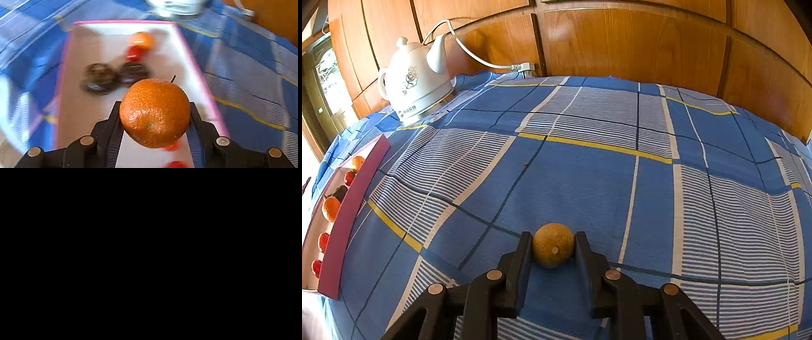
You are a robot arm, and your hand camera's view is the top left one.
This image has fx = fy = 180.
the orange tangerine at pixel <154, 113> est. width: 4.1 cm
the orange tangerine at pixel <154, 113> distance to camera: 9.4 cm
